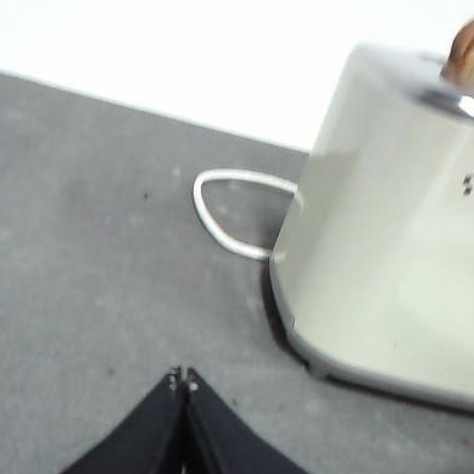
Q: If the photo were mistakenly rotated 180 degrees and then flipped top-to-bottom, which side of centre would the toaster at (418, 255) be on, right or left?
A. right
B. left
A: B
Q: For a person standing where the camera is and facing the same way, which hand, left or right, is farther from the toaster at (418, 255)?
A. right
B. left
A: B
